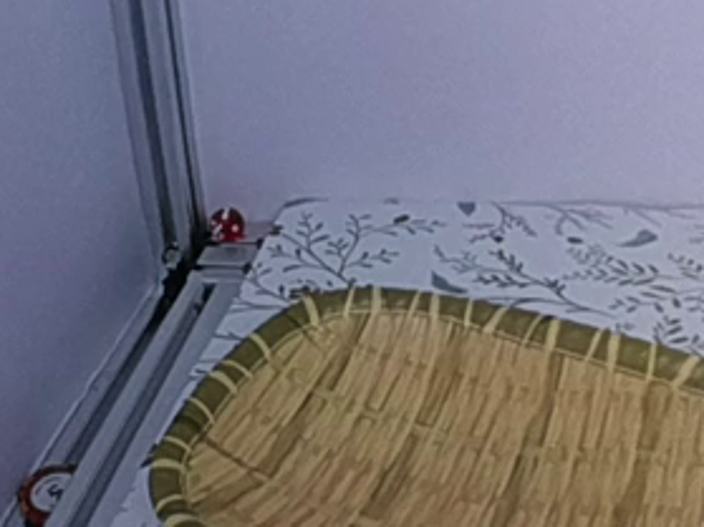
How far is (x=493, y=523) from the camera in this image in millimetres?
297

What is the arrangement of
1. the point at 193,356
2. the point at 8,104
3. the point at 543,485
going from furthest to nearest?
the point at 193,356, the point at 8,104, the point at 543,485

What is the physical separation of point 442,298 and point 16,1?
0.237 m

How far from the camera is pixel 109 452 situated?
377mm

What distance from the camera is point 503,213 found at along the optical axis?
51.3 centimetres

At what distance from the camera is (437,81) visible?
19.40 inches

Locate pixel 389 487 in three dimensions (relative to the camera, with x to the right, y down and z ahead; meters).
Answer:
(0.015, 0.085, 0.320)

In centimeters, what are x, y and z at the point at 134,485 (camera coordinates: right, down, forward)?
(-8.9, 9.4, 34.5)

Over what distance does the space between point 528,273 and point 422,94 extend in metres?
0.125

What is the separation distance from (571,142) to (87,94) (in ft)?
0.920

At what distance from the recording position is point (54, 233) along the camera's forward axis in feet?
1.360

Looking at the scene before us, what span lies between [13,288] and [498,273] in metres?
0.247

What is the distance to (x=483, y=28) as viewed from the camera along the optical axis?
471 mm

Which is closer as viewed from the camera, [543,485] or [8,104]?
[543,485]

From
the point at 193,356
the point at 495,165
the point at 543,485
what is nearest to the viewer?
the point at 543,485

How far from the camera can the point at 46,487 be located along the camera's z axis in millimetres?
381

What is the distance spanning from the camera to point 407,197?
53.5cm

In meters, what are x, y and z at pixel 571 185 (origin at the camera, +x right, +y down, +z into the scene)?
(0.134, -0.046, 0.513)

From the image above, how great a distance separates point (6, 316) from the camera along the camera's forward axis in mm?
373

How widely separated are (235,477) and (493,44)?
29.0 cm

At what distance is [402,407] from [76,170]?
0.702ft

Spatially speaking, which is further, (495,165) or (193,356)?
(495,165)
